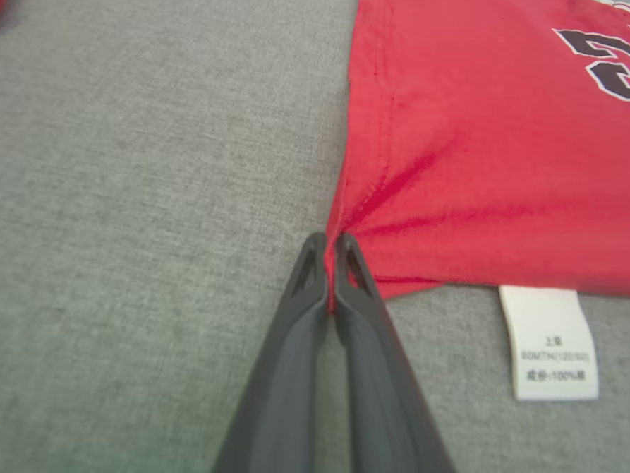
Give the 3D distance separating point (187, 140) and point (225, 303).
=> The distance is about 0.062 m.
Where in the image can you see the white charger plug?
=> I can't answer that: there isn't a white charger plug in the photo.
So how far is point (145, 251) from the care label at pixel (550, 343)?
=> I get 0.118 m.
